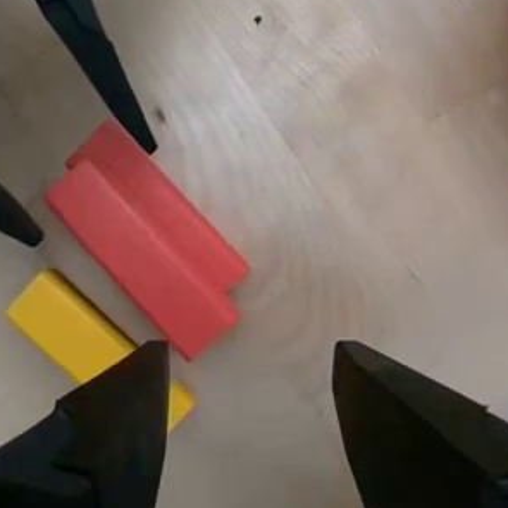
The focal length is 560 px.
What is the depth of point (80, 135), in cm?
21.3
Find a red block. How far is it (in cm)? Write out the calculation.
Location: (192, 312)
Edge pixels: (68, 174), (218, 338)
Span in pixels = √((218 - 68)² + (338 - 174)²) = 222 px
Real span ≈ 7.5 cm
Distance from the camera = focal length × real span / span in pixels = 560 × 7.5 / 222 = 18.9 cm
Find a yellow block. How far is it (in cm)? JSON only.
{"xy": [61, 321], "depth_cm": 19.9}
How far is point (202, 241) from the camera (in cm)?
19.7
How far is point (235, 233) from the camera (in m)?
0.21
